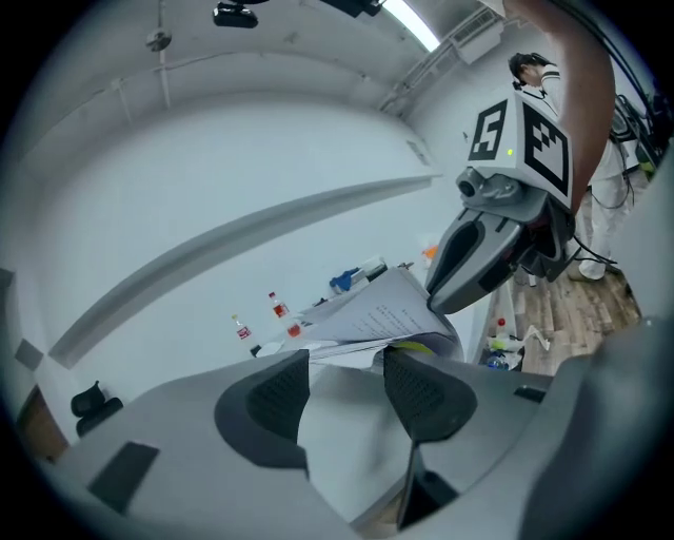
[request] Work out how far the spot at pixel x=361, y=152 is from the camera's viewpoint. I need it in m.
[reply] 1.51 metres.
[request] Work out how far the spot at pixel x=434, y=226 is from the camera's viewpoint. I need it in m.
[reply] 2.12 metres.
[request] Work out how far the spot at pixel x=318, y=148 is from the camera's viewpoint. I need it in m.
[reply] 1.24 metres.
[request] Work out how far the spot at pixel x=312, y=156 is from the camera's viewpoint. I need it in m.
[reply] 1.19 metres.
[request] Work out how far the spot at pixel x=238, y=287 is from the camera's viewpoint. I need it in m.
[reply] 0.89 metres.
